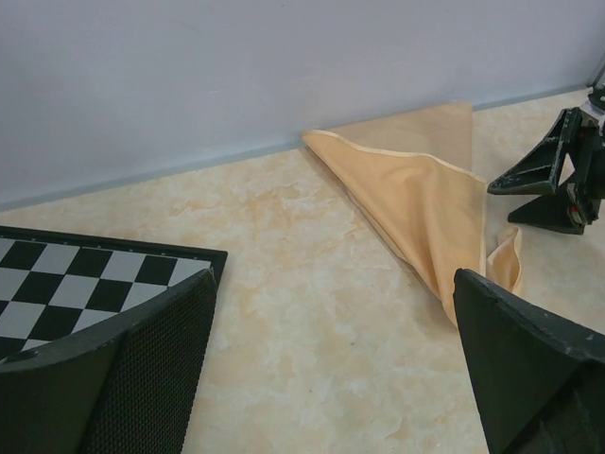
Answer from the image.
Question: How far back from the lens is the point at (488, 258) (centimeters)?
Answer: Approximately 48.0 cm.

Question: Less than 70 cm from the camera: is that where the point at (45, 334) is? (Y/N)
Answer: Y.

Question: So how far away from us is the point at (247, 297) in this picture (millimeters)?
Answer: Approximately 450 mm.

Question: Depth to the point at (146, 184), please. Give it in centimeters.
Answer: Approximately 55.3 cm.

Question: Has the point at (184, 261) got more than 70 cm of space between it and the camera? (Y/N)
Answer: N.

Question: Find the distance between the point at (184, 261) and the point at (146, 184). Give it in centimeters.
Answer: Approximately 15.6 cm.

